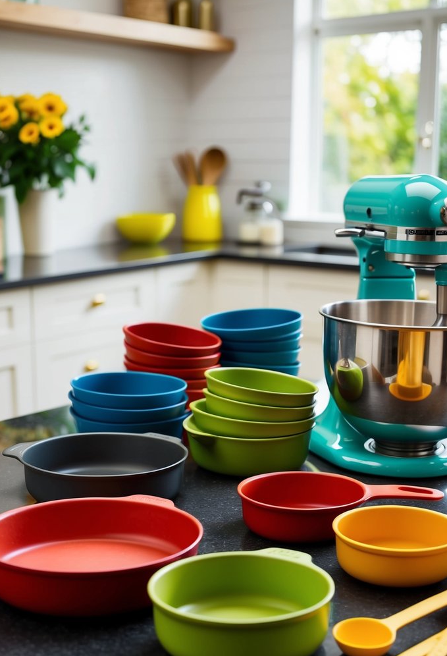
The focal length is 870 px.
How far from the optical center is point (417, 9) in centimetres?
370

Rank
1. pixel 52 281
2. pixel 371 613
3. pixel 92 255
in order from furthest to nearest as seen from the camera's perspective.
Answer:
pixel 92 255 > pixel 52 281 > pixel 371 613

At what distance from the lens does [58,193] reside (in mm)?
3651

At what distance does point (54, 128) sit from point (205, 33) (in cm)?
112

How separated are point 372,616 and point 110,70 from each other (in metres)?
3.42

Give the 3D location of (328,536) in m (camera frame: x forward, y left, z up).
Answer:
(1.00, -0.12, -0.24)

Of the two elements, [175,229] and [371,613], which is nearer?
[371,613]

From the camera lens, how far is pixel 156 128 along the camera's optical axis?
4.18 m

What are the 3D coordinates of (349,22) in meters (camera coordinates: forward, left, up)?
(3.90, -0.56, 1.35)

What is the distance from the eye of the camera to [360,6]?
12.8 ft

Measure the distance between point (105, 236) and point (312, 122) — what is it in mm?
1109

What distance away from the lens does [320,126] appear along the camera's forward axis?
13.5 feet

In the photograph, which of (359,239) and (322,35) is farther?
(322,35)

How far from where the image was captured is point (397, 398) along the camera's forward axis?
1.21m

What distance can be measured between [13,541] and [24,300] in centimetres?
198

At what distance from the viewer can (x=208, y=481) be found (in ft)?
3.97

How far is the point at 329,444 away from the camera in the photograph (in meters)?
1.31

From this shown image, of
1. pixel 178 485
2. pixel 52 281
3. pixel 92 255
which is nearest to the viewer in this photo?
pixel 178 485

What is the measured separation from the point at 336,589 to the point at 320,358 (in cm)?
244

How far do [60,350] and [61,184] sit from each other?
0.66 m

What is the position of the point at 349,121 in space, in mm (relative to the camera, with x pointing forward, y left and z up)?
(4022, -577, 946)

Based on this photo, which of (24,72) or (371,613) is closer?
(371,613)

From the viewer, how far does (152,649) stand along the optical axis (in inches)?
30.7
